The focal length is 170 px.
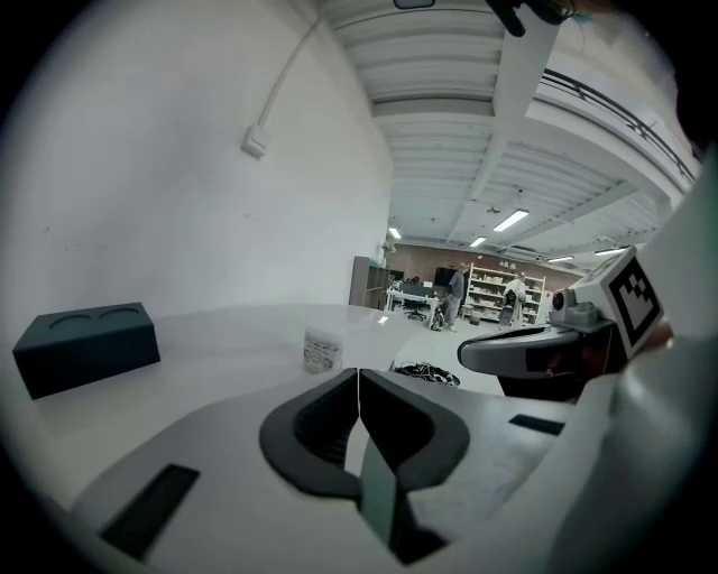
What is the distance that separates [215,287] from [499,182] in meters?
3.160

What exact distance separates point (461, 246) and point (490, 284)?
3.900ft

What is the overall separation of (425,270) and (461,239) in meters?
1.107

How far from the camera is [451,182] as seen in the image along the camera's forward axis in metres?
2.181

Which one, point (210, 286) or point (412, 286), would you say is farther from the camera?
point (412, 286)

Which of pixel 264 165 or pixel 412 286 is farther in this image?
pixel 412 286

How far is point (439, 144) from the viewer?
5.025ft

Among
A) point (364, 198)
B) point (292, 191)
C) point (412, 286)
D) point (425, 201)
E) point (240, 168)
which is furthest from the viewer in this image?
point (412, 286)

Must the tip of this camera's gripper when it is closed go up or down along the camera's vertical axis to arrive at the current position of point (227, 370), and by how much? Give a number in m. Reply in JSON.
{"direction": "down", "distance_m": 0.084}

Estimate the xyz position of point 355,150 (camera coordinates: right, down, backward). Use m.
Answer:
(-0.022, -0.973, -1.023)

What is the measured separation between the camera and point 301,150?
2.014 feet

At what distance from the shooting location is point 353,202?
115.8cm

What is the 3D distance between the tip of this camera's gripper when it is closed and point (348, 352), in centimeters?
26.1

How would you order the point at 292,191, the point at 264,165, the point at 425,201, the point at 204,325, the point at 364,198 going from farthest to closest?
the point at 425,201 → the point at 364,198 → the point at 292,191 → the point at 264,165 → the point at 204,325

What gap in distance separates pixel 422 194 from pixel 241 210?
3.070 meters

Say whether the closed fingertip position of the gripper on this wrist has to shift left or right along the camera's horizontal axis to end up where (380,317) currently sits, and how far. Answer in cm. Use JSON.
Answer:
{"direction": "right", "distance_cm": 8.7}

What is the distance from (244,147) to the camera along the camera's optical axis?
0.387m

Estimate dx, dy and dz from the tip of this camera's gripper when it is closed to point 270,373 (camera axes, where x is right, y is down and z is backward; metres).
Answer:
(-0.152, 0.092, -0.135)

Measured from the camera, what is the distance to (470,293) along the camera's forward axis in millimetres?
3692

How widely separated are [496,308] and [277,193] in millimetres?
4909

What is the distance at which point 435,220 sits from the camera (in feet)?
11.106

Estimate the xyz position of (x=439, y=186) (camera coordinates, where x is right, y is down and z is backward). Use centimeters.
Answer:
(131.6, -162.7, -237.2)

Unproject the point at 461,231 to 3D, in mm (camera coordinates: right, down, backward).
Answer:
(2354, -1255, -3415)

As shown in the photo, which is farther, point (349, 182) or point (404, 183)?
point (404, 183)

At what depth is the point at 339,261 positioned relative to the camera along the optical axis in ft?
3.672

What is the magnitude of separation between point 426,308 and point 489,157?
10.936 ft

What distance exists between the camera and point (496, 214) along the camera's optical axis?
2.569 meters
